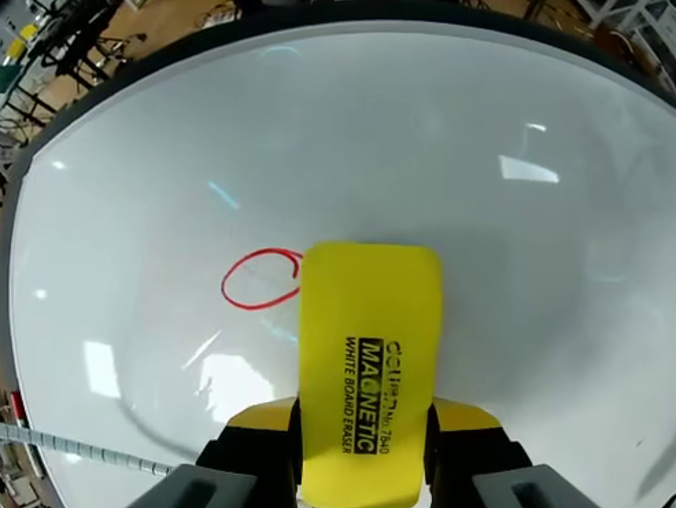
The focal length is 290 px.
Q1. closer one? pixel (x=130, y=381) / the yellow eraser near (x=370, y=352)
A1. the yellow eraser near (x=370, y=352)

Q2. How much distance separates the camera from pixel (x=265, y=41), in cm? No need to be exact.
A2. 15cm

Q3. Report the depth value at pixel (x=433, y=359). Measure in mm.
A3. 83mm

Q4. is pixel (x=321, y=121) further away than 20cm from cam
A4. no

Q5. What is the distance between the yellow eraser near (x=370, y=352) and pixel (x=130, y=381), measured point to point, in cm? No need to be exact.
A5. 15cm

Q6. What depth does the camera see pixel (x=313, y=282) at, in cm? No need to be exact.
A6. 9cm

